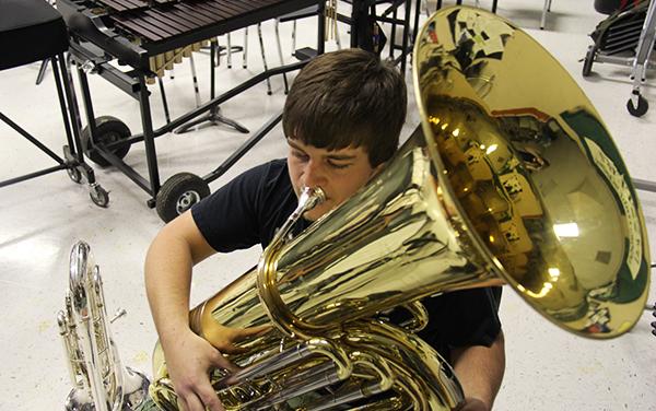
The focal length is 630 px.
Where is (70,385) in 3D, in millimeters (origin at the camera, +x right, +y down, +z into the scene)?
(-731, 511, 1785)

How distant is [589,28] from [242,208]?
4.08 meters

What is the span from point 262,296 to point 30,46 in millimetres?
1665

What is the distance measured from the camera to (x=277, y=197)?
1.14 meters

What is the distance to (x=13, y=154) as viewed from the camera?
279cm

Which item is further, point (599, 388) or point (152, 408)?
point (599, 388)

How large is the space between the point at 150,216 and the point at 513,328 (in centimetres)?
141

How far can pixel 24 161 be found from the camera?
2.75m

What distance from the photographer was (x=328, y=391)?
0.96 meters

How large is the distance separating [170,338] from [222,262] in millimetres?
1246

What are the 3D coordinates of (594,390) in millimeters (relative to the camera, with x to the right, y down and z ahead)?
(769, 535, 1816)

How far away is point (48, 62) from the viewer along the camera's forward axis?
3.58m

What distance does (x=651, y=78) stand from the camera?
381 centimetres

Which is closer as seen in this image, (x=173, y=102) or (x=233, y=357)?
(x=233, y=357)

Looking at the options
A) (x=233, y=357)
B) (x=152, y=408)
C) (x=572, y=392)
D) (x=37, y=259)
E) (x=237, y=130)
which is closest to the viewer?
(x=233, y=357)

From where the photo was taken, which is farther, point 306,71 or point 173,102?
point 173,102

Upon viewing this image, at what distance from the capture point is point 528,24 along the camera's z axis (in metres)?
4.48

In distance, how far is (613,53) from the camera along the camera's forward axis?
3629 millimetres

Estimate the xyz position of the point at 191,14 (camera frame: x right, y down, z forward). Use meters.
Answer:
(-0.47, -0.66, 2.18)

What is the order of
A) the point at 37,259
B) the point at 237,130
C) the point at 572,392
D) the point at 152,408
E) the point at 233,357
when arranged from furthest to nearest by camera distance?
the point at 237,130 > the point at 37,259 > the point at 572,392 > the point at 152,408 > the point at 233,357

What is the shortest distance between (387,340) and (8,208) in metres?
2.13

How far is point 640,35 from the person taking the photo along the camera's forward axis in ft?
11.5

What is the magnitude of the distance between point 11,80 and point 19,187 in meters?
1.14
